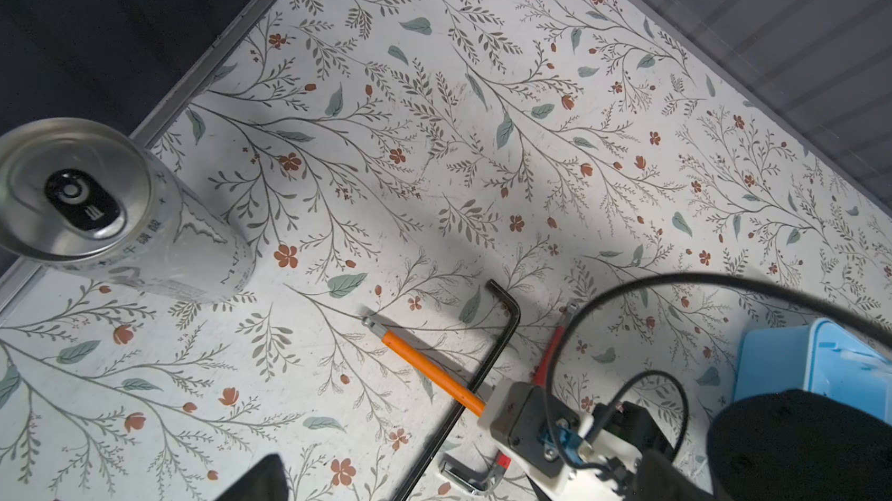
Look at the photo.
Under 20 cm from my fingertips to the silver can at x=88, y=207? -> yep
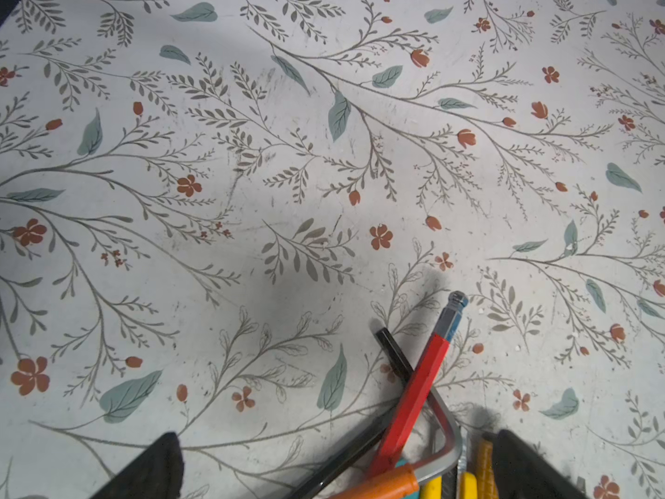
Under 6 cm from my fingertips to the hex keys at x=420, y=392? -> nope
